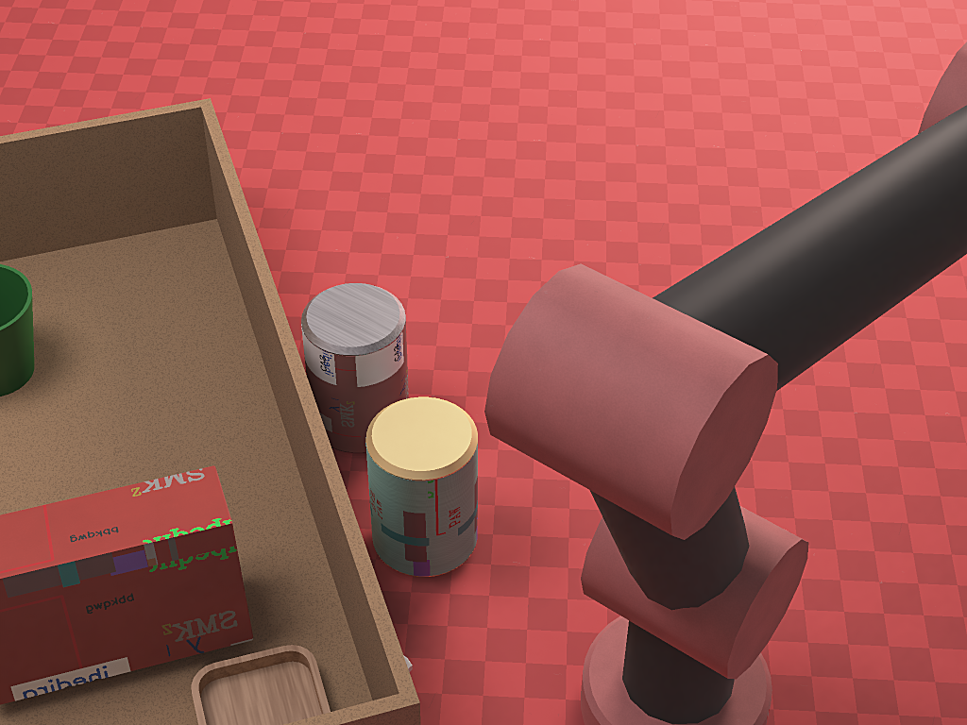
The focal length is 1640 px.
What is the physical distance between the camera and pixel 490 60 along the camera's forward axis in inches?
61.76

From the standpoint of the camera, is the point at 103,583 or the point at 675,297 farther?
the point at 103,583

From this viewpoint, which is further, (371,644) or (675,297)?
(371,644)

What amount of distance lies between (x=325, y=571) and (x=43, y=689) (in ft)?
0.66

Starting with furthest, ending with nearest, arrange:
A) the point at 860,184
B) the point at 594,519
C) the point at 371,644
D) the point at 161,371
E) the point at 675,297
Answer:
the point at 161,371 → the point at 594,519 → the point at 371,644 → the point at 860,184 → the point at 675,297

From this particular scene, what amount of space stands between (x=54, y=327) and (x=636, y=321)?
2.344ft

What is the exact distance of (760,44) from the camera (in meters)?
1.59

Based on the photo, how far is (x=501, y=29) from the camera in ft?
5.27

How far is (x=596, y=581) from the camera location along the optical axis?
94.2 centimetres

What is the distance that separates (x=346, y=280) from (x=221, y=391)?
0.513ft

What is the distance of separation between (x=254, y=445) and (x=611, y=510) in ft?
1.58

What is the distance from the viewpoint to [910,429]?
4.041ft

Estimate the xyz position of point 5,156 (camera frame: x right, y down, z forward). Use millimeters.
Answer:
(-376, -162, 1287)

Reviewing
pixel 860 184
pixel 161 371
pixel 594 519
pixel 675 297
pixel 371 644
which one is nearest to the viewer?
pixel 675 297

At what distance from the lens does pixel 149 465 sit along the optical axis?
1.20 m

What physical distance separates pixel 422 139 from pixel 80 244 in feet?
1.05

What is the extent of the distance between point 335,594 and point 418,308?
0.29 m

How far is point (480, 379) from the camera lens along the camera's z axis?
1.27 meters

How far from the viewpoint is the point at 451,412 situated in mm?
1091

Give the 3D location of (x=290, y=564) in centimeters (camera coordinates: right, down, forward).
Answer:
(-13.4, 14.0, 113.5)

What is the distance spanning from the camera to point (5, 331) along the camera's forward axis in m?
1.19

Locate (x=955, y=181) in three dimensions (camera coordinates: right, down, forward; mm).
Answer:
(247, -95, 857)
